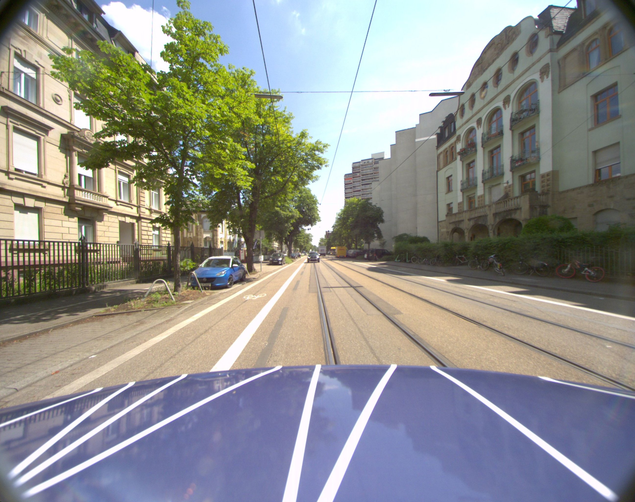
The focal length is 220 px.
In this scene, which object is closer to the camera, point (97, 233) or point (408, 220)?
point (97, 233)

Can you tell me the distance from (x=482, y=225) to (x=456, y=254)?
246 inches

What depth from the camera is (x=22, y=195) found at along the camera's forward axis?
11.3 m

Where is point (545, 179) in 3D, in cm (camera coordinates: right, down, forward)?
(1627, -529, 1599)

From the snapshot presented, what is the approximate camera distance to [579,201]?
1443 cm

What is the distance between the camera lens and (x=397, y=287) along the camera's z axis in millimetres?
9801

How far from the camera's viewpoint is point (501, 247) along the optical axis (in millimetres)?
13227

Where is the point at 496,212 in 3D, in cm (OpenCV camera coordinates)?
(1474, -334, 1845)

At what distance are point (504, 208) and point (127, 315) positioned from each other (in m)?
23.6

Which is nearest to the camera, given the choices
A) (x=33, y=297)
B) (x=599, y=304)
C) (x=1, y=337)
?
(x=1, y=337)

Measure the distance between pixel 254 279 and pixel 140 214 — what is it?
12701 millimetres

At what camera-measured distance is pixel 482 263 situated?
1480 cm

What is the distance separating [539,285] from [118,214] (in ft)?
84.9

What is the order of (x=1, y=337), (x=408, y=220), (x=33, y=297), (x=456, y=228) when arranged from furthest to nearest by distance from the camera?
(x=408, y=220), (x=456, y=228), (x=33, y=297), (x=1, y=337)

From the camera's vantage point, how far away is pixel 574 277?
961 cm

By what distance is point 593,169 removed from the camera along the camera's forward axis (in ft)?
45.2

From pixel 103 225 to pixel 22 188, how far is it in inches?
179

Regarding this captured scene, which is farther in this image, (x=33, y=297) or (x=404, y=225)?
(x=404, y=225)

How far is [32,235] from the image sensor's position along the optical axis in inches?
465

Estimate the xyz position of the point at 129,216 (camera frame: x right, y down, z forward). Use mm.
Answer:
(-15044, -2966, 17691)

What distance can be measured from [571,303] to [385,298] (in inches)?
205

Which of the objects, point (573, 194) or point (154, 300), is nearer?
point (154, 300)

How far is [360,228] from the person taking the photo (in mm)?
43946
